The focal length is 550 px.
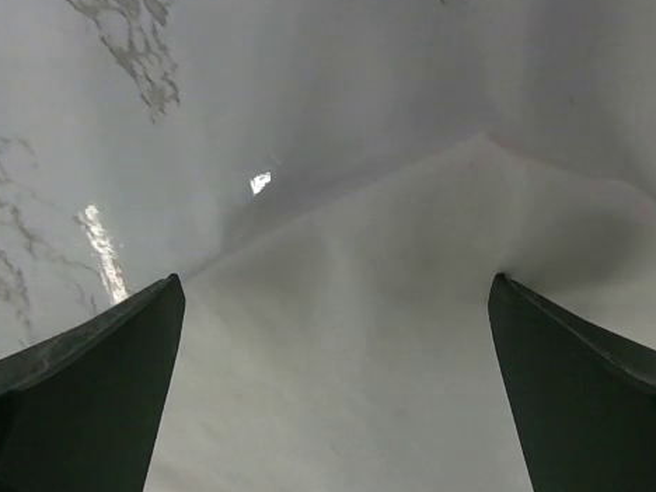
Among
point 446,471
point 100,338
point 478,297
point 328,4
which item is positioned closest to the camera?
point 100,338

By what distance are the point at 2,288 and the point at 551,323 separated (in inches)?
7.19

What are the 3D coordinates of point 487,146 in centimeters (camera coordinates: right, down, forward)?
(4.3, -2.7, 14.5)

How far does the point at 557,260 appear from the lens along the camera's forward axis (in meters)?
0.152

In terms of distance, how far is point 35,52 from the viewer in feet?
0.532

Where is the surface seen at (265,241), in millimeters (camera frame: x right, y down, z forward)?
(-19, -1, 169)

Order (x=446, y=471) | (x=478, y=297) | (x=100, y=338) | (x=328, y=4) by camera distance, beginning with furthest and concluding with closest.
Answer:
(x=446, y=471)
(x=478, y=297)
(x=328, y=4)
(x=100, y=338)

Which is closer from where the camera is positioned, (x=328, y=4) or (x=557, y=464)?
(x=557, y=464)

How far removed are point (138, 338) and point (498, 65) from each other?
0.109 metres

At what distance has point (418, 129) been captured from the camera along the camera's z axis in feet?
0.483

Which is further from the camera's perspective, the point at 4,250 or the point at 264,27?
the point at 4,250

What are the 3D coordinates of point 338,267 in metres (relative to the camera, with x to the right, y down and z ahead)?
(0.003, 0.006, 0.166)

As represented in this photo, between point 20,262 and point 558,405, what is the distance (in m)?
0.175

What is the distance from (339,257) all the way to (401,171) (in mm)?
32

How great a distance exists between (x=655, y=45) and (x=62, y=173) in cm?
17.3

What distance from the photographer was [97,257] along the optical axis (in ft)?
0.602

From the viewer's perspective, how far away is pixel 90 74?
0.161 metres

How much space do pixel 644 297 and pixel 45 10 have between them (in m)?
0.190

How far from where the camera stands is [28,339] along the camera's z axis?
0.664 ft

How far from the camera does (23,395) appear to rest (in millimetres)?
79

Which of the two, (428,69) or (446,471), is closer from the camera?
(428,69)

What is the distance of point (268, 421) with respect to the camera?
19.2 cm

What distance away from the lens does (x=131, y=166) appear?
0.169 m
